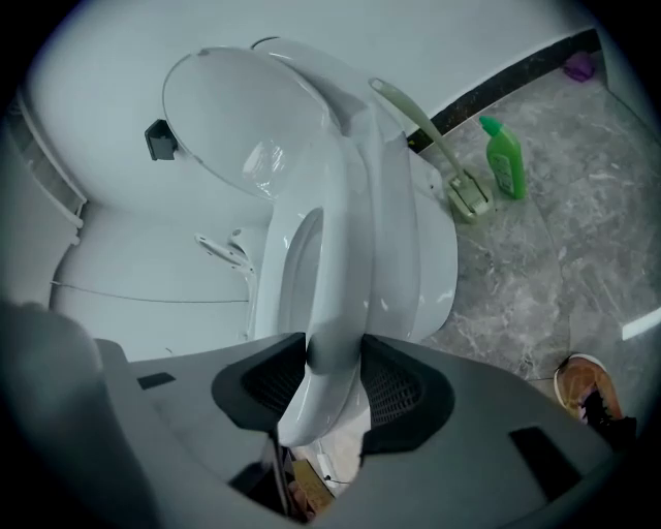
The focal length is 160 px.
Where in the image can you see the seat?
(340, 258)

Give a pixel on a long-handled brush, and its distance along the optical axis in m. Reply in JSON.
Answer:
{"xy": [461, 194], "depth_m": 0.313}

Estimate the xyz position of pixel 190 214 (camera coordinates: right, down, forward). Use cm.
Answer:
(-118.8, -37.0, 101.9)

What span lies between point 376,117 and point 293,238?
0.27m

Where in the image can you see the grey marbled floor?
(578, 239)

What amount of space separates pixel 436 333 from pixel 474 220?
0.33 m

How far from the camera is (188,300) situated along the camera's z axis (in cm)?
111.5

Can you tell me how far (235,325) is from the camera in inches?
51.09

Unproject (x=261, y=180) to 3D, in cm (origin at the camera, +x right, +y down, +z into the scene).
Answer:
(-18.3, -20.3, 36.1)

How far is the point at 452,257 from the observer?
379 millimetres

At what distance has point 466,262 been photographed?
1.180 ft

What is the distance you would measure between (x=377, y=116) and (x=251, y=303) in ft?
3.83

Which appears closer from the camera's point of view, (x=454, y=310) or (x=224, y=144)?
(x=224, y=144)

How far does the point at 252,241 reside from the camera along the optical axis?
78.6cm

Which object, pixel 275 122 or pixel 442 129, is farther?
pixel 442 129

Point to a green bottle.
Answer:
[505, 157]

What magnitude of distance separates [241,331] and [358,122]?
1.71 meters

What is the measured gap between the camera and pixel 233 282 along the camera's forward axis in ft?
4.58

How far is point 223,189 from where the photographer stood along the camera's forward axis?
796mm

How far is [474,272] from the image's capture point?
33.5cm

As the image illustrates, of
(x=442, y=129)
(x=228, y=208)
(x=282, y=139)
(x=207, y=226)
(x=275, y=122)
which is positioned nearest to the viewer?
(x=275, y=122)
